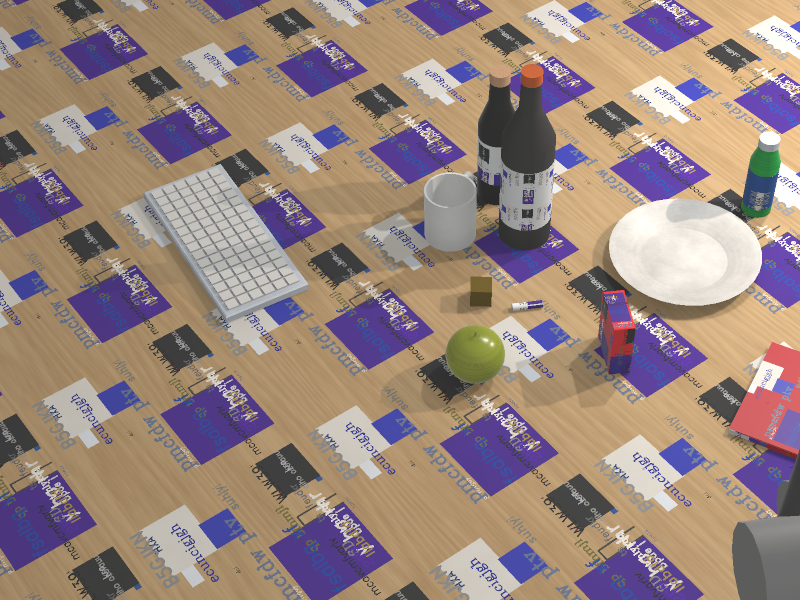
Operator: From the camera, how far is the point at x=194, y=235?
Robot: Looks like 223 centimeters.
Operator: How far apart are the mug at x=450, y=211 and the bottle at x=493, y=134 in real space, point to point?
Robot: Roughly 13 centimeters.
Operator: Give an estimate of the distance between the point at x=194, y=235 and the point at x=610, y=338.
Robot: Just about 64 centimeters.
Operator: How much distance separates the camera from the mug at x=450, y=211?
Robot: The camera is 216 centimeters from the mug at x=450, y=211.
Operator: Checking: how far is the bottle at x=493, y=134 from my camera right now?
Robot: That's 219 centimeters.
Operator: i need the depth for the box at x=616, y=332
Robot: I'd estimate 199 centimeters.
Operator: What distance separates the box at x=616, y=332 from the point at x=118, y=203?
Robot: Somewhere around 81 centimeters.
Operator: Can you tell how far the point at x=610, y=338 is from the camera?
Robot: 201 centimeters.
